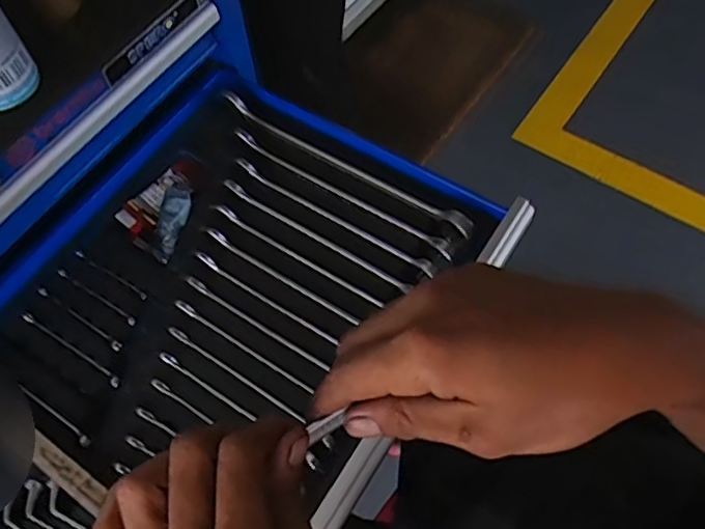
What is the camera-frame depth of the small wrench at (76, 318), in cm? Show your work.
Edges: (36, 296), (129, 332)
Physical span parallel to the image plane: about 10.1 cm
Span in pixels = sqrt((129 - 36)^2 + (332 - 296)^2) = 100 px
Focal length: about 620 px
Depth = focal length * physical span / span in pixels = 620 * 10.1 / 100 = 62.6 cm
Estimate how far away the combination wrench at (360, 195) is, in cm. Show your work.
Edges: (235, 161), (454, 262)
Physical span parallel to the image plane: about 26.2 cm
Span in pixels = sqrt((454 - 235)^2 + (262 - 161)^2) = 241 px
Depth = focal length * physical span / span in pixels = 620 * 26.2 / 241 = 67.4 cm
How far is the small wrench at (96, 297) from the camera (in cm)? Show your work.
Edges: (61, 277), (133, 313)
Physical span parallel to the image plane: about 8.3 cm
Span in pixels = sqrt((133 - 61)^2 + (313 - 277)^2) = 80 px
Depth = focal length * physical span / span in pixels = 620 * 8.3 / 80 = 64.3 cm
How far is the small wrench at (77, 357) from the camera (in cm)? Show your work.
Edges: (20, 321), (119, 377)
Physical span parallel to the image plane: about 11.3 cm
Span in pixels = sqrt((119 - 20)^2 + (377 - 321)^2) = 114 px
Depth = focal length * physical span / span in pixels = 620 * 11.3 / 114 = 61.5 cm
